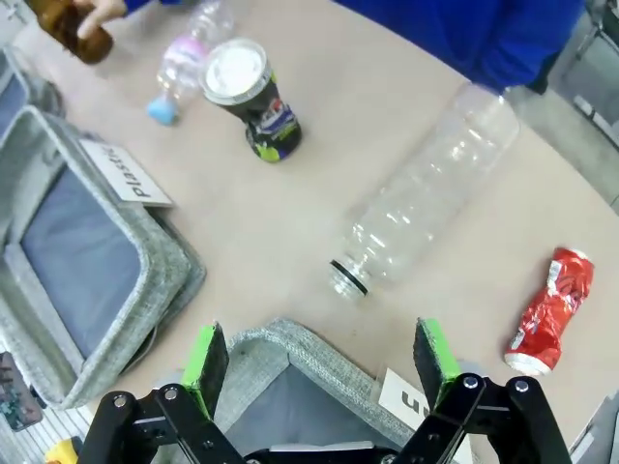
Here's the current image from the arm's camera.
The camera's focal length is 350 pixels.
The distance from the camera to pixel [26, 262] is 36cm.
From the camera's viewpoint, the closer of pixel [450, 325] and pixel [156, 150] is pixel [450, 325].
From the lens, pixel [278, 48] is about 38cm away.
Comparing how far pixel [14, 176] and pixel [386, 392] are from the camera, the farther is pixel [14, 176].
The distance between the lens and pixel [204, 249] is 35cm.
